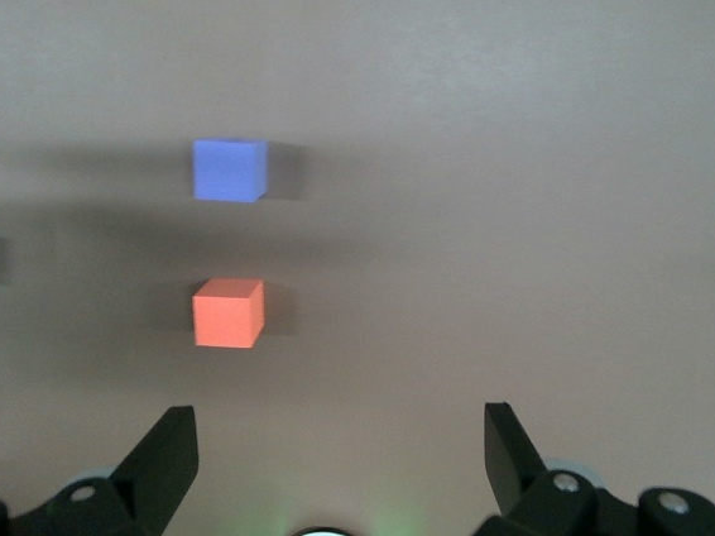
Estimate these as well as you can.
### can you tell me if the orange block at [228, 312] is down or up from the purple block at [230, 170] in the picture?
down

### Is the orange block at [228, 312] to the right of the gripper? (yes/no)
no

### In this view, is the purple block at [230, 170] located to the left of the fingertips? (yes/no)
yes

